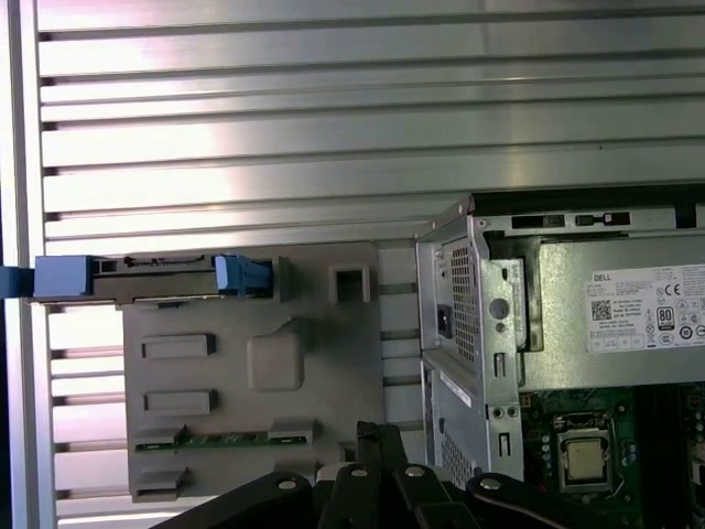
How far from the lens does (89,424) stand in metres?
0.369

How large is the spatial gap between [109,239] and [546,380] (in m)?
0.356

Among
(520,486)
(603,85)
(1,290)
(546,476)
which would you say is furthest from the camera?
(603,85)

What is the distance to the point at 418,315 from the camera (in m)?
0.379

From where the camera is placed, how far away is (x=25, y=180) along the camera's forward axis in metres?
0.374

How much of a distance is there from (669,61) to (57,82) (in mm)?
549

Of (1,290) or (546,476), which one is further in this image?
(546,476)

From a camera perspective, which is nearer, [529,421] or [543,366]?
[543,366]

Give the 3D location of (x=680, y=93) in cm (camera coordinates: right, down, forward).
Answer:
(29.8, -16.1, 39.3)

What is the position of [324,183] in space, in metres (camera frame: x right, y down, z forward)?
(-0.025, -0.076, 0.382)

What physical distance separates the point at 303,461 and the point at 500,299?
0.244m

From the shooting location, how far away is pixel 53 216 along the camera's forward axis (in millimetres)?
376

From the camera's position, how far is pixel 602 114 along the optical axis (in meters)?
0.391

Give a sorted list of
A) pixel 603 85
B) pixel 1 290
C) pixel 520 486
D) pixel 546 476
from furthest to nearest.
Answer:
pixel 603 85 > pixel 546 476 > pixel 1 290 > pixel 520 486

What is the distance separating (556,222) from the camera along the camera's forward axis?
21.5 centimetres

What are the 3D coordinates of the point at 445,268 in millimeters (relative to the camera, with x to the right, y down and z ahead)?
(71, -1, 335)

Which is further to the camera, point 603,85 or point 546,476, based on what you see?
point 603,85

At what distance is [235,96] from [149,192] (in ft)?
0.370

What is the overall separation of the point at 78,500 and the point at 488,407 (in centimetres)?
36.3

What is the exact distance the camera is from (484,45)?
390mm

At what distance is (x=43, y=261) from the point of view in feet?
0.710

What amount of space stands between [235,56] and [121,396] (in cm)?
31.2

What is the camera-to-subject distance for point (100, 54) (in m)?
0.380
